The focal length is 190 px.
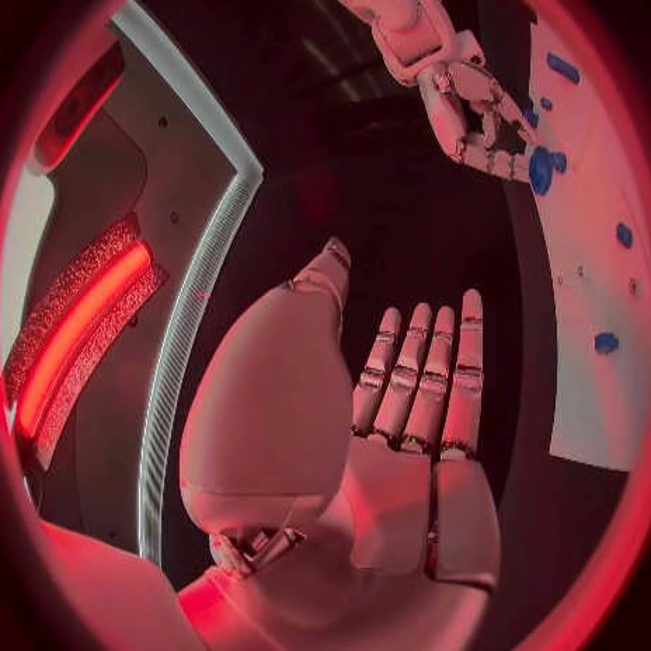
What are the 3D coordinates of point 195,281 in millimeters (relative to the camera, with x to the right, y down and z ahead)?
(-832, -226, 1049)

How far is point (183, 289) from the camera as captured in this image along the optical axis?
3.253 feet

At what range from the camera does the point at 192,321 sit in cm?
104.5

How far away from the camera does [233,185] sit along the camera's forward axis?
1.204m

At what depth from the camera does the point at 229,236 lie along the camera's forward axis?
3.967 feet

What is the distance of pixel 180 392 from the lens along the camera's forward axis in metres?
0.978

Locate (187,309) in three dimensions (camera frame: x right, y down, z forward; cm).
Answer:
(-86.6, -8.0, 101.5)

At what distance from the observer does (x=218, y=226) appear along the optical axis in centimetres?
114.5

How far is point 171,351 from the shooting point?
3.092 feet

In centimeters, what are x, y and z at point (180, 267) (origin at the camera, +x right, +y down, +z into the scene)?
(-91.1, -29.0, 97.5)

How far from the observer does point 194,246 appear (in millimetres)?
1043

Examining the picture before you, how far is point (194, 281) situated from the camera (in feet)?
3.419
